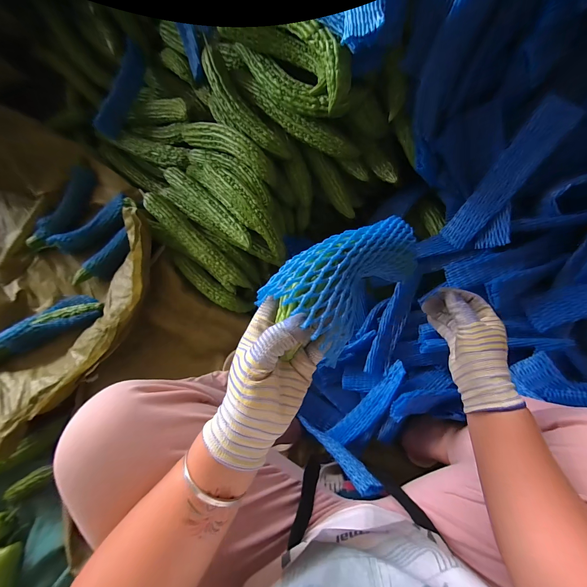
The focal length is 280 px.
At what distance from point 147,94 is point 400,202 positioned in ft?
2.337

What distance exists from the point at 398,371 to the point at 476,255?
0.862 ft

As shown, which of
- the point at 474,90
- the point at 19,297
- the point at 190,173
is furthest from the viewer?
the point at 19,297

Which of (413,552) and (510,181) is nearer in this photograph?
(413,552)

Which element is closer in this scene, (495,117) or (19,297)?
(495,117)

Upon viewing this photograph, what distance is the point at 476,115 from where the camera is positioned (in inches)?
17.61

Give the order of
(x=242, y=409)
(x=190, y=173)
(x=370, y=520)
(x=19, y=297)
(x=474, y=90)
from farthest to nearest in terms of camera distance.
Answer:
(x=19, y=297)
(x=190, y=173)
(x=474, y=90)
(x=370, y=520)
(x=242, y=409)

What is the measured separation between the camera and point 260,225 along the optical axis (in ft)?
1.660

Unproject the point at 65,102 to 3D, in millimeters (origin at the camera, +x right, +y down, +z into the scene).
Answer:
(-644, -540, 786)

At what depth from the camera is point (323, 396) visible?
620 mm

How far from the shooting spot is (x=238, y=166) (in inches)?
21.62

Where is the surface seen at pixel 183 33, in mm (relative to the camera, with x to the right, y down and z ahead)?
(-231, -546, 584)

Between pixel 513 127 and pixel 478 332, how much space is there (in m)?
0.357

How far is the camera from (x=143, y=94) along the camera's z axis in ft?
2.393

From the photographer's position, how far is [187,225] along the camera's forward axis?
62.0 cm

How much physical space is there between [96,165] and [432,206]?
0.872 meters

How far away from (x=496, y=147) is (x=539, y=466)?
463mm

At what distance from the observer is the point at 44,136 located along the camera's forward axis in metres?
0.779

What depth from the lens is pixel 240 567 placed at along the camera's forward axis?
0.972ft

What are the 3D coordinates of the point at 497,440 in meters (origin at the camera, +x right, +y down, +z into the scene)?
(0.213, 0.153, 0.291)

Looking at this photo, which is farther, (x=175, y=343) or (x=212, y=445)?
(x=175, y=343)

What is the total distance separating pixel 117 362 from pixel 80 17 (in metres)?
0.871

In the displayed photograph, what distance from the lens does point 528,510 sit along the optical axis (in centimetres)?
26.1
